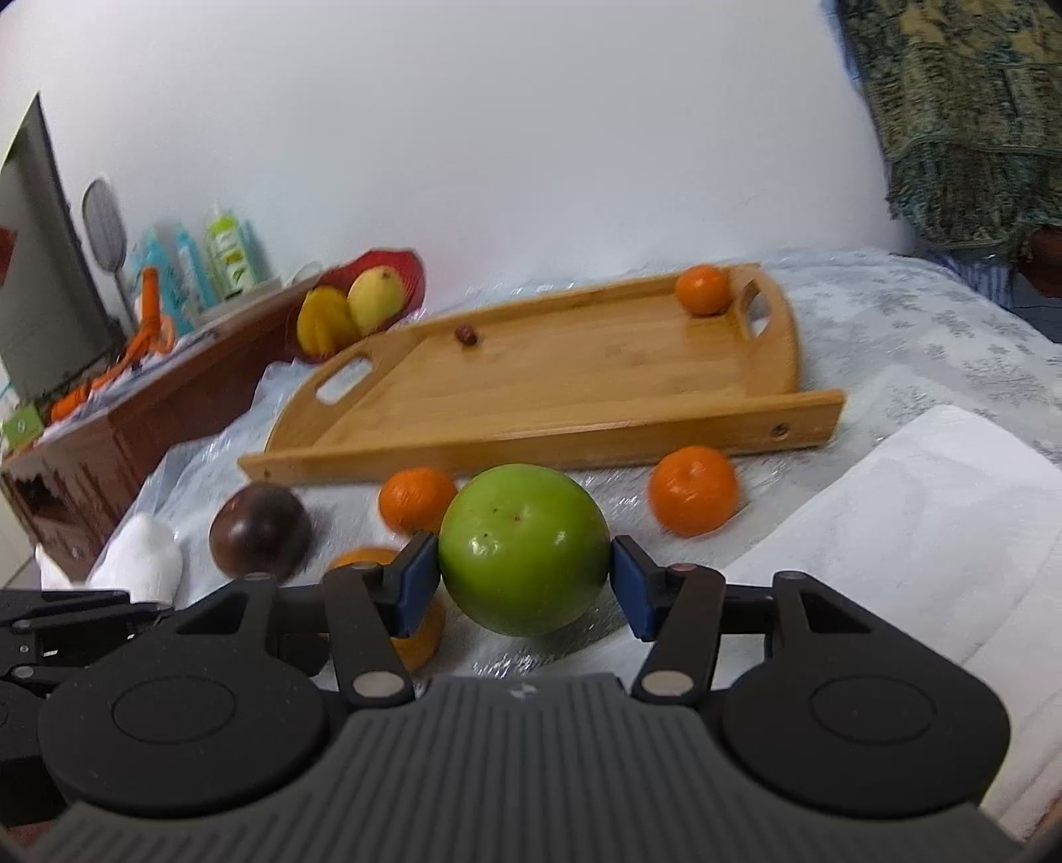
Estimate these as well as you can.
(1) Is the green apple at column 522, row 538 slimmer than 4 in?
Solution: yes
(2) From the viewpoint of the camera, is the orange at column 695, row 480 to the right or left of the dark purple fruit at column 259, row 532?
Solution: right
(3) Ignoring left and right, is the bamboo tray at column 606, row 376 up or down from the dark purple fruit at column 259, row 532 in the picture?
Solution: up
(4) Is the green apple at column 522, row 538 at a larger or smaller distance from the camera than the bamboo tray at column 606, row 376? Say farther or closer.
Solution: closer
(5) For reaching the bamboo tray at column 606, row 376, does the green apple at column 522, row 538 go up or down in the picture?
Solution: up
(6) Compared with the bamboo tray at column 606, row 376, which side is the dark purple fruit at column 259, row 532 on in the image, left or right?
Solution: left
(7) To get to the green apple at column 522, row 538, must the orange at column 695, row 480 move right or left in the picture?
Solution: left
